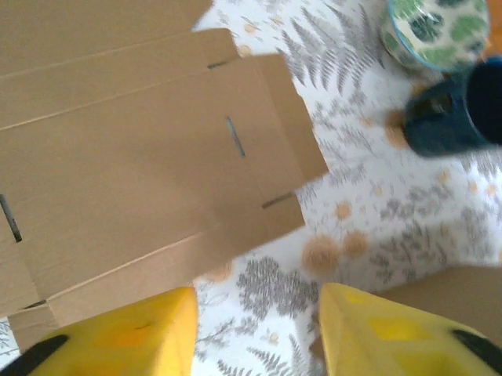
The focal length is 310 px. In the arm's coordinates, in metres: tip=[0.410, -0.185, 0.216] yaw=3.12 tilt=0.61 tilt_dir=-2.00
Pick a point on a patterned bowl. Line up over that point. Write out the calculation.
Patterned bowl: pixel (434, 28)
Where the gripper would land: (201, 248)
Offset right in the picture ~ 0.263 m
Offset up in the picture ~ 0.243 m
Picture right, in the arm's axes = (cos(yaw), sin(yaw)) = (cos(3.12), sin(3.12)) = (-1.000, 0.022)
Picture up, in the arm's axes = (-sin(yaw), cos(yaw)) = (-0.022, -1.000)
Move = offset right * picture right + offset up * picture up = 0.263 * (-1.000, 0.022) + 0.243 * (-0.022, -1.000) = (-0.268, -0.237) m
Goal = tip + move = (0.410, -0.185) + (-0.268, -0.237) = (0.142, -0.422) m
Distance to move = sqrt((-0.268)**2 + (-0.237)**2) = 0.358 m
Lined up before the move (within 0.02 m)? 0.358 >= 0.02, so no
